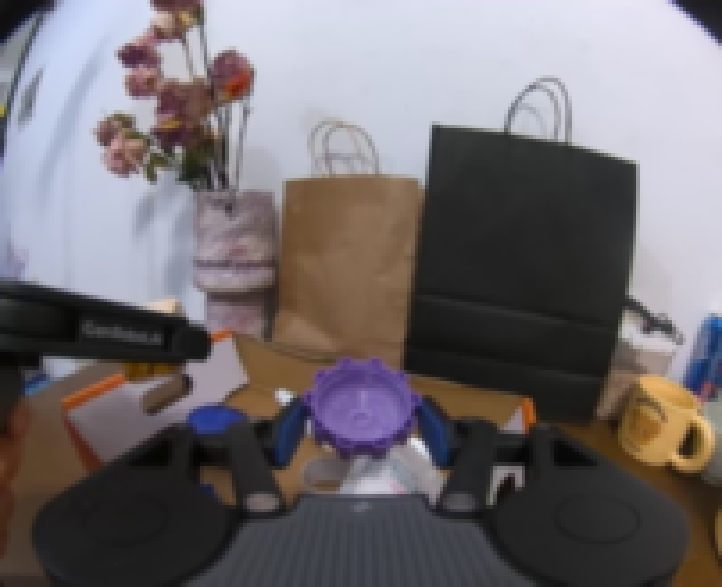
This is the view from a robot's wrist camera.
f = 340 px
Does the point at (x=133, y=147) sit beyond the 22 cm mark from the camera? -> Yes.
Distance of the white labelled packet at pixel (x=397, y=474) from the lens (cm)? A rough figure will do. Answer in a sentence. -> I'd say 19 cm.
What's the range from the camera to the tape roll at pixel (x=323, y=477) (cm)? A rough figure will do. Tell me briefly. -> Depth: 25 cm.
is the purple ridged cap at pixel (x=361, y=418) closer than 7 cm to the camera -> No.
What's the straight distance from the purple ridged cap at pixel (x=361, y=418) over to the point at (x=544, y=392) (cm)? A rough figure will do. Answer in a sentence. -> They're about 30 cm apart.
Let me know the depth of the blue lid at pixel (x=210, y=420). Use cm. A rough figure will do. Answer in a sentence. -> I'd say 27 cm.
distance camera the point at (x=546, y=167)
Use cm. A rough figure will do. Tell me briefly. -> Looks like 29 cm.
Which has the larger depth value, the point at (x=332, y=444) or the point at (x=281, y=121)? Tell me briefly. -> Looks like the point at (x=281, y=121).
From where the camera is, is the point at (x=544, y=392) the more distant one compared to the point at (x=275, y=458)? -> Yes.
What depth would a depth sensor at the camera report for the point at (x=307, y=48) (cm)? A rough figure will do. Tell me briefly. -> Close to 42 cm.
